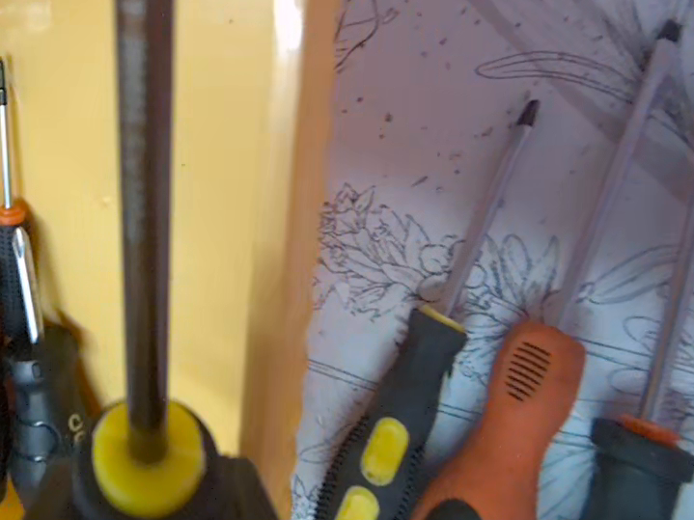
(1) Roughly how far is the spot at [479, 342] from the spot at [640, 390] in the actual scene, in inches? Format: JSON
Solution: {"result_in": 1.8}
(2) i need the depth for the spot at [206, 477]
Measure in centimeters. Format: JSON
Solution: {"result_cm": 8.4}
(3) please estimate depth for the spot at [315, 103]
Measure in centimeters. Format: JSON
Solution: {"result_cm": 11.3}
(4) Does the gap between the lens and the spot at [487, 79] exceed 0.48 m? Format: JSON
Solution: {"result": false}
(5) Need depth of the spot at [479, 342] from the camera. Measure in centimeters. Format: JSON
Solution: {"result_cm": 24.7}
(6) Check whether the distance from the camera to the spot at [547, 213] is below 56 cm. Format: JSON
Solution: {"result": true}
